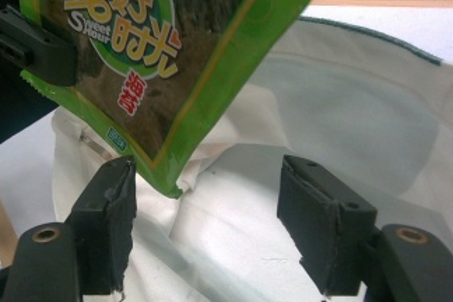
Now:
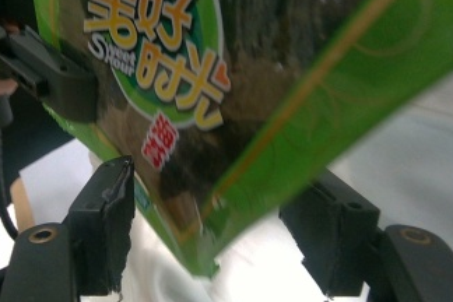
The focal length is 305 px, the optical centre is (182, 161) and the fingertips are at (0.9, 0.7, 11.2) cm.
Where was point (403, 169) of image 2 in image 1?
[319, 116]
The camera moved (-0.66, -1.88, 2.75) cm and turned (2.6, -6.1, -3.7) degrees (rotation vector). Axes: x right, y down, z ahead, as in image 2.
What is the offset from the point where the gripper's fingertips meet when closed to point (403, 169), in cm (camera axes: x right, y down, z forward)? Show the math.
Match in image 1: (319, 116)
Lens distortion: small
With the camera's turn undone = (319, 116) rotated by (-2.6, 6.1, 3.7) degrees = (362, 138)
Shift in x = 362 − 403 = -41 px
Pixels from centre = 362 − 182 = 180 px
Depth = (focal length × move right − pixels from centre × move ahead) / shift = (305 × (-0.66) − 180 × 2.75) / (-41) = (-201.3 − 495) / (-41) = -696.3 / (-41) = 17.0 cm
Right of the camera ≈ 12.5 cm
Down from the camera ≈ 0.5 cm
From the fingertips = (right, down, depth) − fingertips = (12.5, 0.5, 17.0) − (0.9, 0.7, 11.2) = (11.6, -0.2, 5.8) cm
Is that point where the fingertips would close? no
